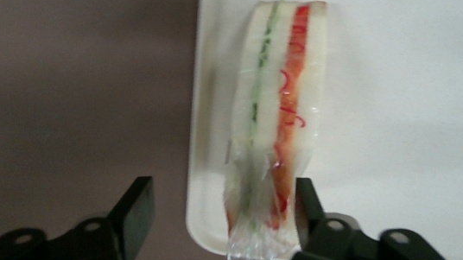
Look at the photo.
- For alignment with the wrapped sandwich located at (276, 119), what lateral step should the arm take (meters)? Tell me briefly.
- It's 0.025 metres to the right.
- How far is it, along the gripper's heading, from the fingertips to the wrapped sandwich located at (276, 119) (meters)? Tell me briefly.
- About 0.009 metres, forward only.
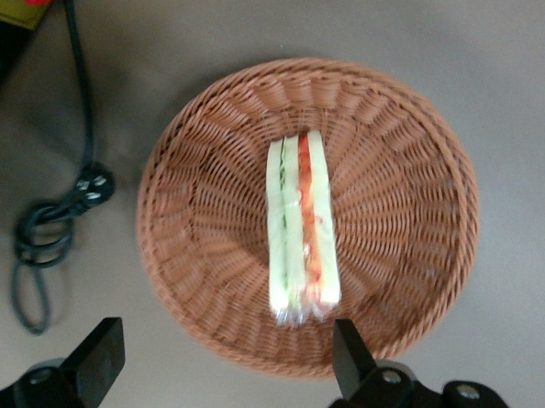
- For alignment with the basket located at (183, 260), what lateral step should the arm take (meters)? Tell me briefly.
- It's 0.061 metres to the left.
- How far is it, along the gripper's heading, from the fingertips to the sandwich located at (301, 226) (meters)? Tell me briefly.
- About 0.107 metres, forward only.
